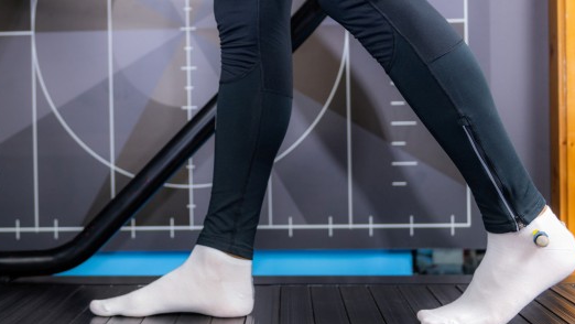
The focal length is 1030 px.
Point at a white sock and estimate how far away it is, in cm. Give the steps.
Pixel: (191, 289)
Opposite edges: (90, 309), (251, 277)
Apparent size = √((251 - 90)² + (309 - 277)²) = 164 px
Real size ≈ 25.1 cm
Depth = focal length · real size / apparent size = 1030 · 25.1 / 164 = 157.6 cm
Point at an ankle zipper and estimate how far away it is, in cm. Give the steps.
Pixel: (492, 179)
Opposite edges: (463, 125), (521, 228)
Apparent size = √((521 - 463)² + (228 - 125)²) = 118 px
Real size ≈ 16.6 cm
Depth = focal length · real size / apparent size = 1030 · 16.6 / 118 = 144.9 cm
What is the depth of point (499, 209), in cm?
143.9
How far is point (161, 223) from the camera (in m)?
2.072
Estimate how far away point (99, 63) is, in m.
2.084
